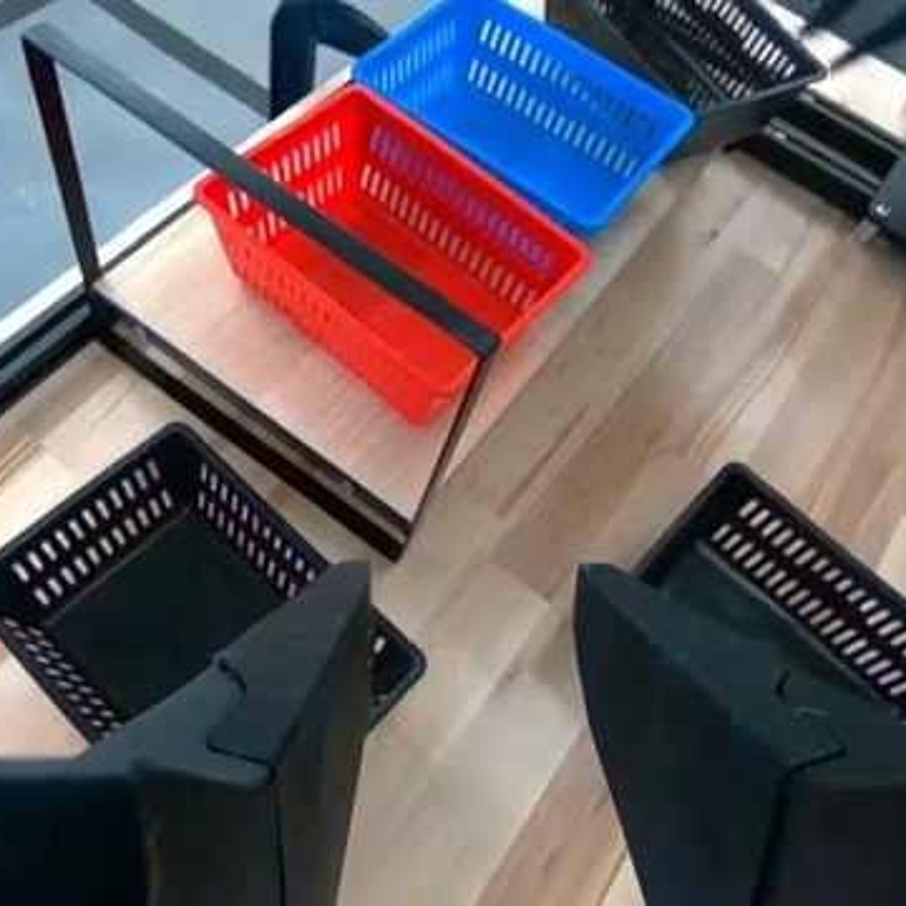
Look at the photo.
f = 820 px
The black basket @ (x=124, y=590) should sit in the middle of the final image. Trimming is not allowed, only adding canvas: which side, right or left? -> left
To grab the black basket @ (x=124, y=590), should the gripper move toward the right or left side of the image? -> left
